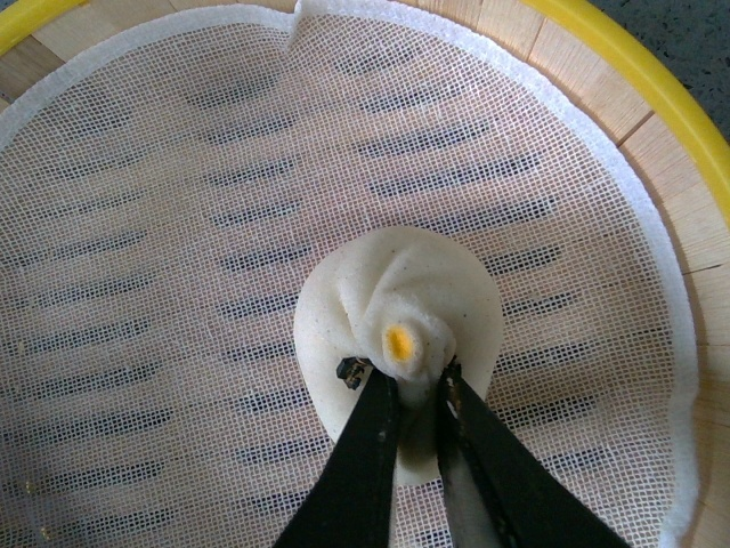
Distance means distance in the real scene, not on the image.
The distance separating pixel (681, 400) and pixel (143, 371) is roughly 13.9 cm.
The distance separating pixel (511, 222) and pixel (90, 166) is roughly 12.3 cm.
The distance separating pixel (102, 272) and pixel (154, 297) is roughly 1.8 cm.
